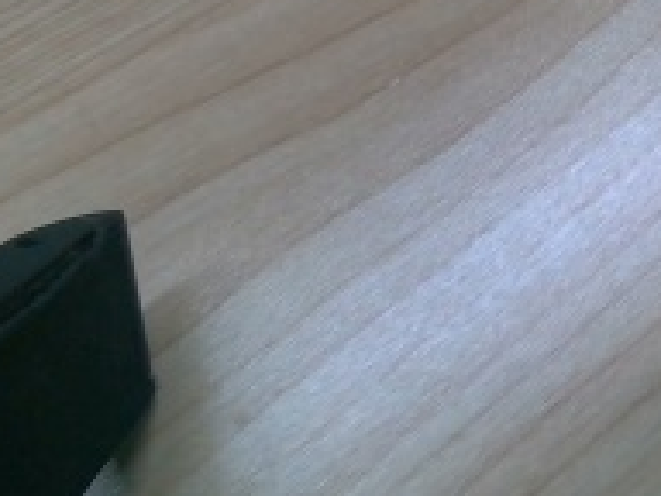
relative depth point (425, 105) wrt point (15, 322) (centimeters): 4.3
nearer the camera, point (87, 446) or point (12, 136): point (87, 446)
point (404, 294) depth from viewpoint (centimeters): 10.2
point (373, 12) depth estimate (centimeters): 12.0
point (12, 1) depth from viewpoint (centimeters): 13.1
